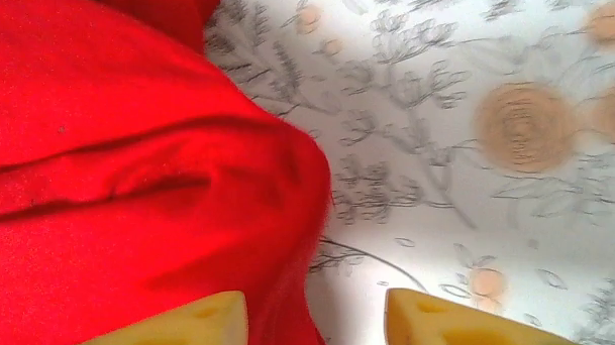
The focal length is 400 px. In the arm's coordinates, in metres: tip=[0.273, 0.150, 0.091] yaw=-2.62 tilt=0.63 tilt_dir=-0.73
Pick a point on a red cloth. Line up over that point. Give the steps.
Red cloth: at (147, 193)
Where the gripper would land: (354, 268)
Error right in the picture: about -0.081 m
Error up in the picture: about 0.032 m
Picture right, in the arm's axes = (cos(yaw), sin(yaw)) = (cos(-2.62), sin(-2.62)) = (-0.867, -0.498)
Picture up, in the arm's axes = (-sin(yaw), cos(yaw)) = (0.498, -0.867)
Move = error right * picture right + error up * picture up = -0.081 * (-0.867, -0.498) + 0.032 * (0.498, -0.867) = (0.086, 0.013) m
New position = tip + move = (0.273, 0.150) + (0.086, 0.013) = (0.359, 0.163) m
Distance to move = sqrt(0.086^2 + 0.013^2) = 0.087 m
Already lined up (within 0.02 m)? 0.087 >= 0.02, so no
